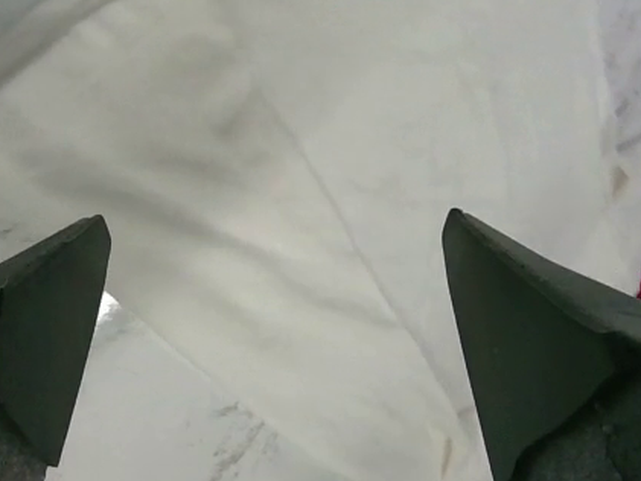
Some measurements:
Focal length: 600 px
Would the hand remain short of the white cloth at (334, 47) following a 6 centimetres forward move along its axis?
yes

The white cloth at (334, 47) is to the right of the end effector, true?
yes

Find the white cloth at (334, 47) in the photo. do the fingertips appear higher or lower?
lower

